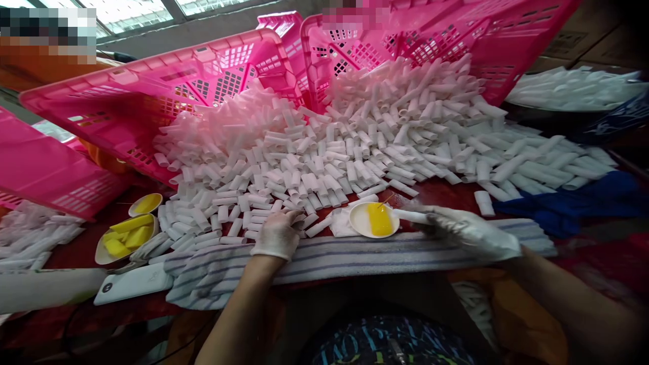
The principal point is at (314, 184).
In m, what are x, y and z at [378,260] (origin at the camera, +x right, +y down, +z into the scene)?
(0.117, 0.186, 0.292)

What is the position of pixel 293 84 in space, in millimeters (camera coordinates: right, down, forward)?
(-53, -336, 406)

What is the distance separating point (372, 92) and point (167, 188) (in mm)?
781

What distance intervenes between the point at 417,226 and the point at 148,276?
0.56 m

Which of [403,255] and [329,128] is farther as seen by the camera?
[329,128]

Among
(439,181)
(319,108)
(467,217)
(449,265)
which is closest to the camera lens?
(467,217)

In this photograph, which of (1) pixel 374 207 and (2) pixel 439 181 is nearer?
(1) pixel 374 207

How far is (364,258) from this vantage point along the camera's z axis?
296 mm

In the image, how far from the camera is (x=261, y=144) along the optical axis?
1.511 ft

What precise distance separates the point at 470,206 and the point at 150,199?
85.5 cm

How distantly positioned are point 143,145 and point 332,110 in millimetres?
552

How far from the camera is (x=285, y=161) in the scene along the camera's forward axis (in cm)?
43.6

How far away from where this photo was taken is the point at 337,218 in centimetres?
37.0

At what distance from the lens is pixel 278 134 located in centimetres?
44.1

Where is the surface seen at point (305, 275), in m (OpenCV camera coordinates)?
(-0.016, 0.228, 0.295)

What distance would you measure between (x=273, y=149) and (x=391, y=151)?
0.33 meters

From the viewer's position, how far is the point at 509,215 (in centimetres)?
31.6

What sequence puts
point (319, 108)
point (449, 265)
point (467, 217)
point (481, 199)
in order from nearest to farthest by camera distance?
1. point (467, 217)
2. point (449, 265)
3. point (481, 199)
4. point (319, 108)

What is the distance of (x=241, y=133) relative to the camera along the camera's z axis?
0.44 metres

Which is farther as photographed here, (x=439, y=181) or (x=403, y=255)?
(x=439, y=181)

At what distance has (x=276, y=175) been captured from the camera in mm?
432

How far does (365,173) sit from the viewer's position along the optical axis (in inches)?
15.55

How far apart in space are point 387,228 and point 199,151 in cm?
54.1
